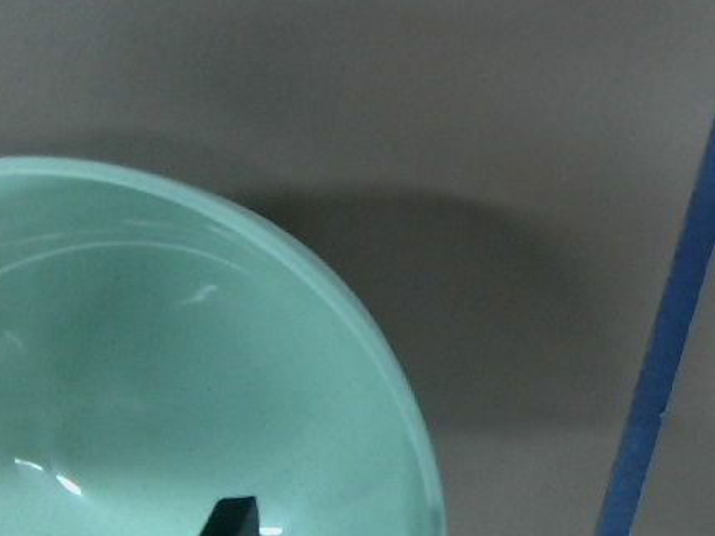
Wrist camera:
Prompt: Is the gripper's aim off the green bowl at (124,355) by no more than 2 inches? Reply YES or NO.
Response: NO.

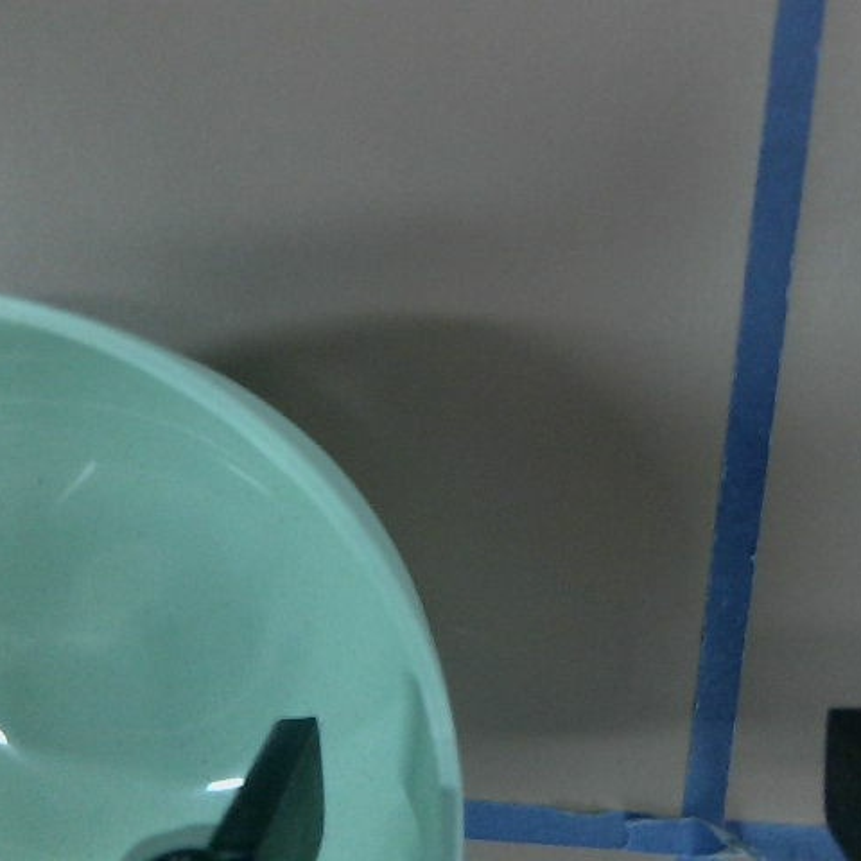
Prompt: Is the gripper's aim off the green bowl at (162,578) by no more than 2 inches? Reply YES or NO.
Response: NO.

